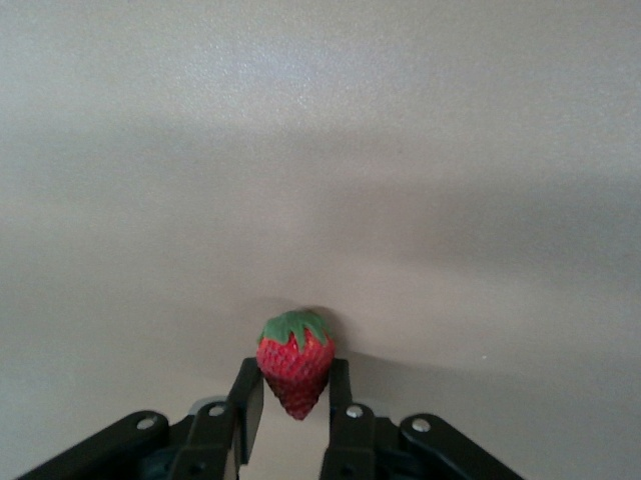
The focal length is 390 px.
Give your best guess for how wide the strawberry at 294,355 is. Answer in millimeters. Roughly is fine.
About 28 mm

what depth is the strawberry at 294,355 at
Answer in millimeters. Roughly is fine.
About 140 mm

